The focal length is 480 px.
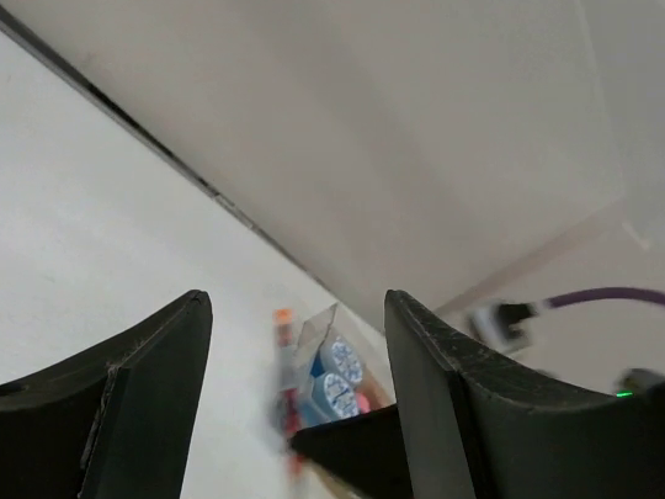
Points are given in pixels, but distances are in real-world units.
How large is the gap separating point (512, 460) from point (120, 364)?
67mm

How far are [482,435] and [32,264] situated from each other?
0.414m

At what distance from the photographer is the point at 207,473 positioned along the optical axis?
0.424 meters

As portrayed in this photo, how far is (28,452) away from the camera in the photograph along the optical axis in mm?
54

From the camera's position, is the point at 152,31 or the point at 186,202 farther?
the point at 186,202

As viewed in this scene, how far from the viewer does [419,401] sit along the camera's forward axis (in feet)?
0.331

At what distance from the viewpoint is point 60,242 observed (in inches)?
16.47

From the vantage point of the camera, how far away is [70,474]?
0.208ft

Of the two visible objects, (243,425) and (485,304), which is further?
(243,425)

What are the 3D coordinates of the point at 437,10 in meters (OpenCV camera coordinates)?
(0.135, -0.306, 0.618)

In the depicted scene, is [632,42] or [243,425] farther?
[632,42]

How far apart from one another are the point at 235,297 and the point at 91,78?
33.6cm

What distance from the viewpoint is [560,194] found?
0.890 meters

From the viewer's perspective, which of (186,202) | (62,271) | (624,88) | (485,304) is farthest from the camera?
(624,88)

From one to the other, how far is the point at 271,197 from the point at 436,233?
1.055 ft

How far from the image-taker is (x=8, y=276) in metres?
0.356

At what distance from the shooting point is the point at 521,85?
72.1 cm

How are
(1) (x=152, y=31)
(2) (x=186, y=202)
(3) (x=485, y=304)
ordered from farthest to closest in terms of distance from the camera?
(2) (x=186, y=202)
(1) (x=152, y=31)
(3) (x=485, y=304)

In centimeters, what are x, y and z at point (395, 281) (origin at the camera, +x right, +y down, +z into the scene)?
(12.7, 6.4, 97.6)

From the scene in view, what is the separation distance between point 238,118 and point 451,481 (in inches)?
25.81

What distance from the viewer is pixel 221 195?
0.754 m

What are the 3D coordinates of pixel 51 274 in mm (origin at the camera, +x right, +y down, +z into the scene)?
(-235, 21, 392)

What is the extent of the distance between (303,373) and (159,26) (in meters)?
0.454
